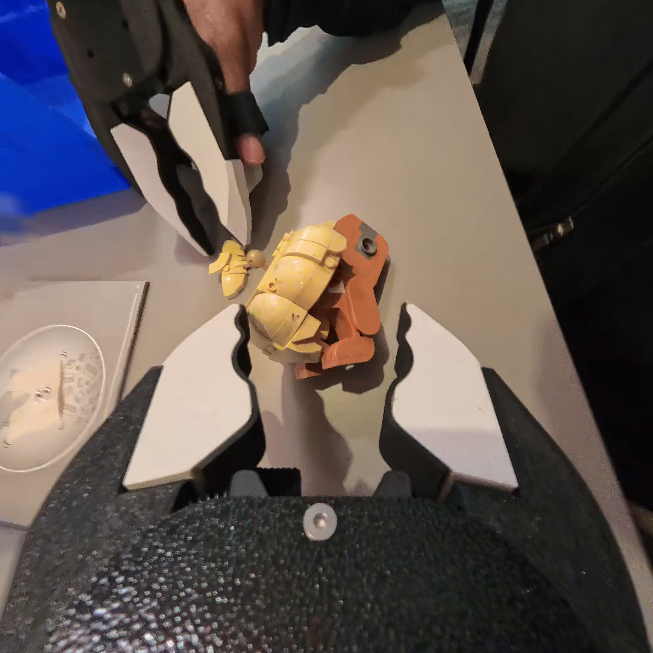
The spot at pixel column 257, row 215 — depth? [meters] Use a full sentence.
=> The distance from the camera to the spot at pixel column 257, row 215 is 0.23 meters.
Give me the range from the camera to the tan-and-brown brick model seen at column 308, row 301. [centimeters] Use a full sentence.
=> The distance between the lens and the tan-and-brown brick model seen at column 308, row 301 is 13 centimeters.
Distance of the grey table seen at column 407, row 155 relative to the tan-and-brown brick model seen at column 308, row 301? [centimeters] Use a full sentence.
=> Measured point to point, the tan-and-brown brick model seen at column 308, row 301 and the grey table seen at column 407, row 155 are 17 centimeters apart.
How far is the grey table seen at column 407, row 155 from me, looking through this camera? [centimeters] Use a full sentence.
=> The range from the camera to the grey table seen at column 407, row 155 is 23 centimeters.
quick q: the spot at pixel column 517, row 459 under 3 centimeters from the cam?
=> No
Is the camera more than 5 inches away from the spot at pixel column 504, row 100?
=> Yes
